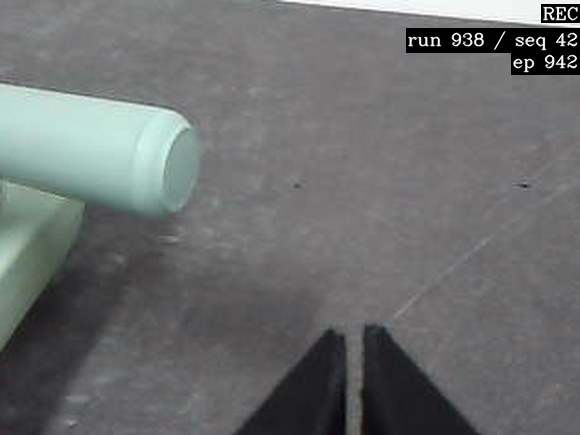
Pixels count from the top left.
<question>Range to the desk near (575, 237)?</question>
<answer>Roughly 16.5 in</answer>
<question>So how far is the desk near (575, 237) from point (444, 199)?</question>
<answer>Roughly 2.8 in</answer>
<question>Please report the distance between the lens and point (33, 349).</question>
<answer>Roughly 13.2 in</answer>
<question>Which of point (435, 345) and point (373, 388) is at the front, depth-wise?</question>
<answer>Point (373, 388)</answer>
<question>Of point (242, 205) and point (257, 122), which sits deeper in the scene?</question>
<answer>Point (257, 122)</answer>
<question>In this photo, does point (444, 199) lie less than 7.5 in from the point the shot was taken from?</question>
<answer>No</answer>
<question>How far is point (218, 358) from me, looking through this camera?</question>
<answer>Roughly 13.2 in</answer>
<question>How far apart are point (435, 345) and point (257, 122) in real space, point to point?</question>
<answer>Roughly 8.6 in</answer>
